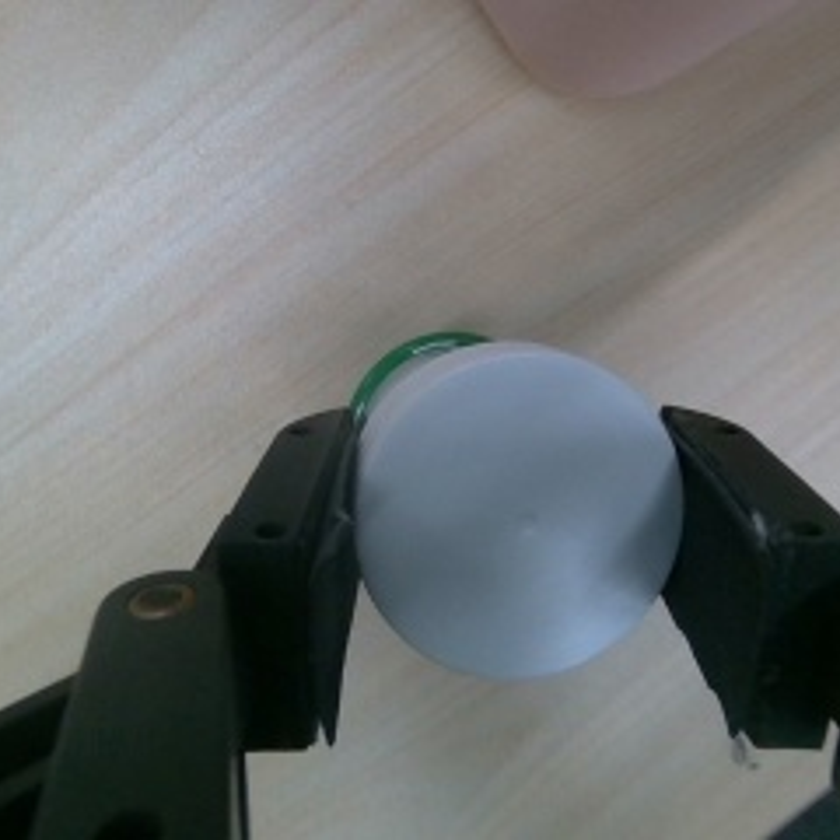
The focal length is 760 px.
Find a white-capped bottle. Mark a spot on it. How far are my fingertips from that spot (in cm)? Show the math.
Where the fingertips would meet: pixel (499, 470), depth ≈ 11.4 cm
White-capped bottle: pixel (509, 505), depth ≈ 8.0 cm
Forward = object depth − fingertip depth = 8.0 − 11.4 = -3.4 cm
Right of the fingertips ≈ -0.2 cm
Down from the fingertips ≈ 0.2 cm
Distance = √(forward² + right² + down²) = √((-3.4)² + (-0.2)² + 0.2²) = 3.4 cm
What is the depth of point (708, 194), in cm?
16.8
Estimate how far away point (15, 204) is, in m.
0.14
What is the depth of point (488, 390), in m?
0.08
